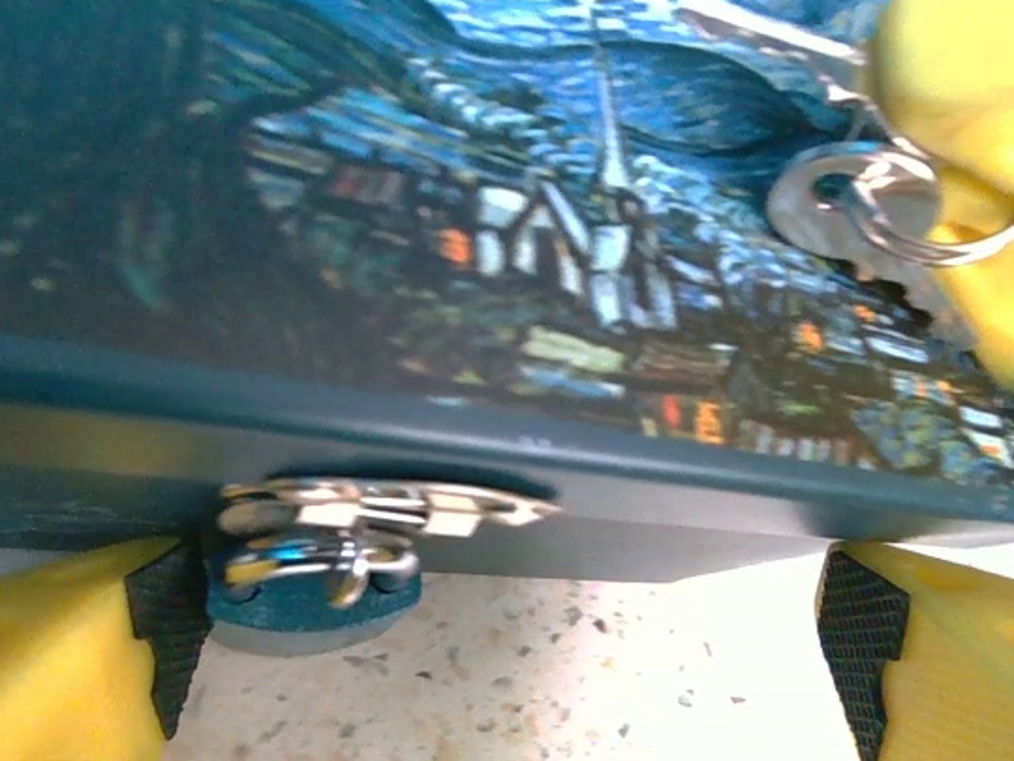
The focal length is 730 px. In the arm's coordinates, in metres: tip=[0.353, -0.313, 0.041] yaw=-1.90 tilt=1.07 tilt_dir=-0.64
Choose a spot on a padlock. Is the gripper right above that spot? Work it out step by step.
Padlock: pixel (314, 604)
Spot straight below the gripper: (507, 577)
Error right in the image: about -0.024 m
Error up in the image: about -0.004 m
Image right, in the arm's axes = (cos(yaw), sin(yaw)) = (cos(-1.90), sin(-1.90)) = (-0.323, -0.946)
Image up, in the arm's axes = (-sin(yaw), cos(yaw)) = (0.946, -0.323)
Move = error right * image right + error up * image up = -0.024 * (-0.323, -0.946) + (-0.004) * (0.946, -0.323) = (0.004, 0.024) m
Target = tip + move = (0.353, -0.313) + (0.004, 0.024) = (0.357, -0.289) m
Length of the move = sqrt(0.004^2 + 0.024^2) = 0.024 m
Lined up (within 0.02 m)? 0.024 >= 0.02, so no
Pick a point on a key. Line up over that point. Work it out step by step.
Key: pixel (815, 200)
Spot straight below the gripper: (507, 577)
Error right in the image: about 0.005 m
Error up in the image: about 0.028 m
Image right, in the arm's axes = (cos(yaw), sin(yaw)) = (cos(-1.90), sin(-1.90)) = (-0.323, -0.946)
Image up, in the arm's axes = (-sin(yaw), cos(yaw)) = (0.946, -0.323)
Move = error right * image right + error up * image up = 0.005 * (-0.323, -0.946) + 0.028 * (0.946, -0.323) = (0.025, -0.014) m
Target = tip + move = (0.353, -0.313) + (0.025, -0.014) = (0.378, -0.327) m
Length of the move = sqrt(0.025^2 + (-0.014)^2) = 0.029 m
Lined up before the move (within 0.02 m)? 0.029 >= 0.02, so no
